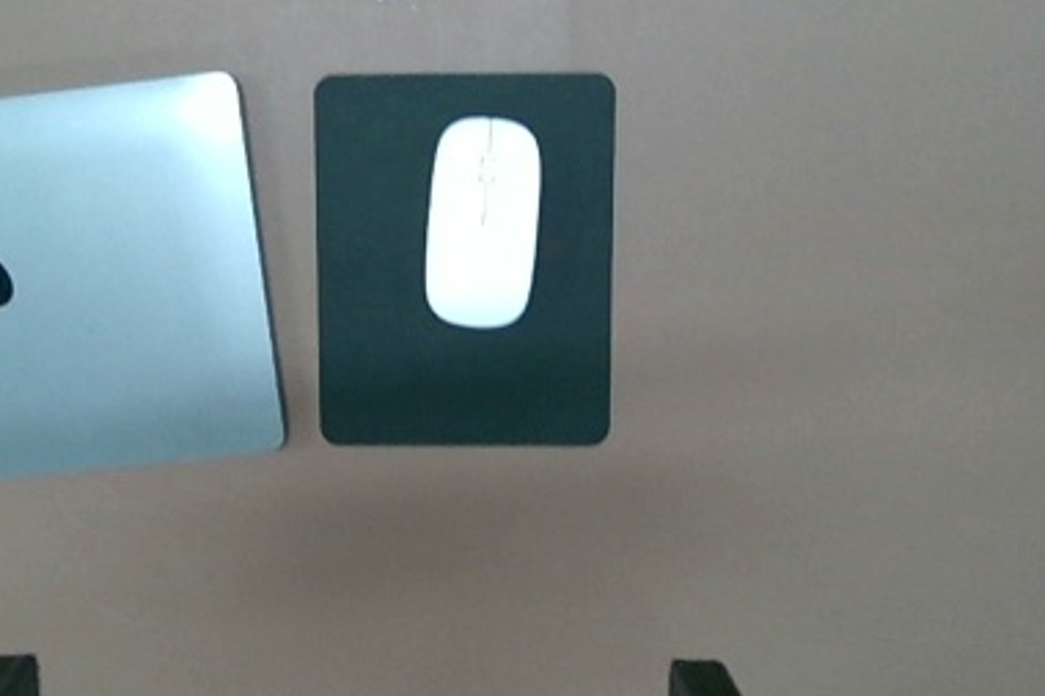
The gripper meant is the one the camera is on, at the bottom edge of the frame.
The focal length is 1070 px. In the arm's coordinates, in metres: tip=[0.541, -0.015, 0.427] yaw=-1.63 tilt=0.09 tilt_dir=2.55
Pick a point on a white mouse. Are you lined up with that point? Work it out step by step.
White mouse: at (485, 188)
Going straight down, the gripper lands at: (441, 264)
Error right in the image: about 0.025 m
Error up in the image: about 0.042 m
Image right, in the arm's axes = (cos(yaw), sin(yaw)) = (cos(-1.63), sin(-1.63)) = (-0.059, -0.998)
Image up, in the arm's axes = (-sin(yaw), cos(yaw)) = (0.998, -0.059)
Move = error right * image right + error up * image up = 0.025 * (-0.059, -0.998) + 0.042 * (0.998, -0.059) = (0.040, -0.027) m
Target = tip + move = (0.541, -0.015) + (0.040, -0.027) = (0.581, -0.042) m
Distance to move = sqrt(0.040^2 + (-0.027)^2) = 0.048 m
Lined up (within 0.02 m)? 0.048 >= 0.02, so no
